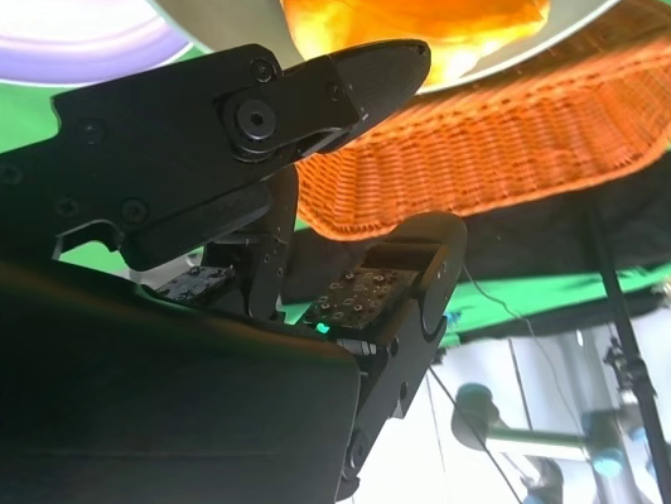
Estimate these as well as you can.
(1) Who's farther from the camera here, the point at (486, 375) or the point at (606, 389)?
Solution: point at (486, 375)
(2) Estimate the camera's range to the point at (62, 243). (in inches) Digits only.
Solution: 2.8
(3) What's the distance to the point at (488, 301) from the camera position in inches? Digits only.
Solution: 36.6
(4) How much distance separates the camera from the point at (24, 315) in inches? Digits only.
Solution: 2.0
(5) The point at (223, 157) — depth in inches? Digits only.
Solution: 3.1
